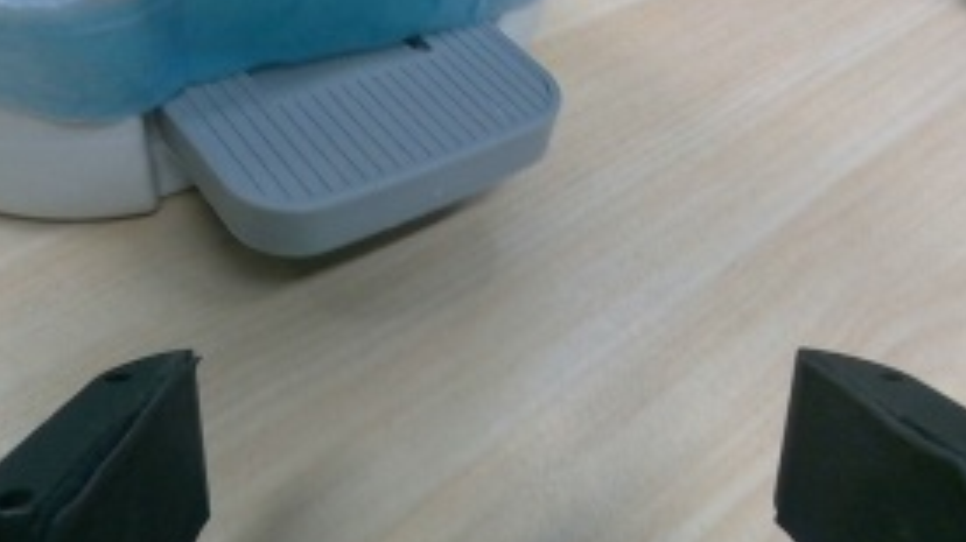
### Suppose the frame gets spun around a half turn. Would the blue liner then be to the left or right of the ribbed pedal?
[A] right
[B] left
A

### Going straight to the ribbed pedal from the blue liner, does the wrist move toward the image's right or left side?
[A] right
[B] left
A

